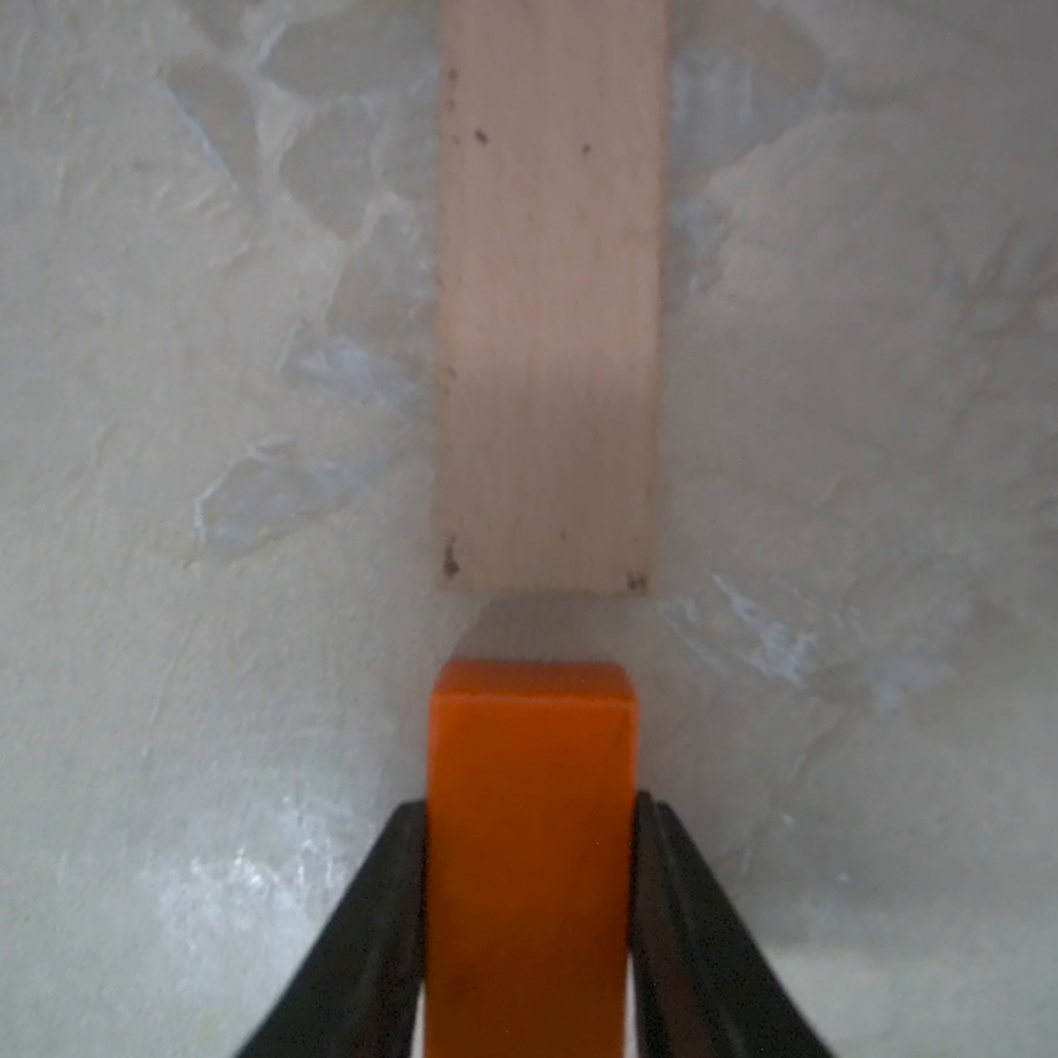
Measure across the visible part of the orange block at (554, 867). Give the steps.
Actual size ≈ 2.7 cm
Opposite edges: (427, 863), (629, 870)
Size in pixels = √((629 - 427)² + (870 - 863)²) = 202 px
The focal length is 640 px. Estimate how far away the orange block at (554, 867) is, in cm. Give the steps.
Distance from the camera = focal length × actual size / size in pixels = 640 × 2.7 / 202 = 8.6 cm
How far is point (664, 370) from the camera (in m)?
0.10
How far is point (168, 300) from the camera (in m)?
0.10
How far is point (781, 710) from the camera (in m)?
0.10
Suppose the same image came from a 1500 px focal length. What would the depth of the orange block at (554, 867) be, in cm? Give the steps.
Distance from the camera = focal length × actual size / size in pixels = 1500 × 2.7 / 202 = 20.0 cm
